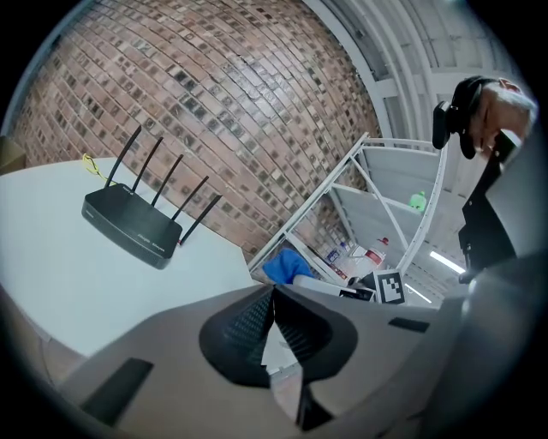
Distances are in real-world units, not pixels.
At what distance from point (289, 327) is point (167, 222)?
0.435 meters

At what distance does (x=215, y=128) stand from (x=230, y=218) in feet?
1.487

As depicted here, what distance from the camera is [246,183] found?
2.128 feet

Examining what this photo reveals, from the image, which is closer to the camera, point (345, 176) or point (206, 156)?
point (206, 156)

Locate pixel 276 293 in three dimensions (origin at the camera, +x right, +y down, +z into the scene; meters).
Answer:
(0.002, 0.063, 0.099)

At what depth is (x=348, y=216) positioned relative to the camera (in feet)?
3.330

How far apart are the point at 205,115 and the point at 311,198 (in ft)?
2.372

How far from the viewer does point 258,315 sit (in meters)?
0.077

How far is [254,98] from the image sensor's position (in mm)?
497

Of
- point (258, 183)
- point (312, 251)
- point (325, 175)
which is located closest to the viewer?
point (312, 251)

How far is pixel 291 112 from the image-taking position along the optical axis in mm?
594

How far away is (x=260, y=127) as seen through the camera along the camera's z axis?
569 mm

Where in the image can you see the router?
[130,224]

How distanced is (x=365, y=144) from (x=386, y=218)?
0.633 meters

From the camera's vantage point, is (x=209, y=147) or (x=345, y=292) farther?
(x=209, y=147)

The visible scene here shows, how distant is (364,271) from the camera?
59.3cm

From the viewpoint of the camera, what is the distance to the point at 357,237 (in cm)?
118.9

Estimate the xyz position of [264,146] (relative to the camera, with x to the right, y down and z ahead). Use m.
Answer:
(-0.048, -0.365, 0.614)
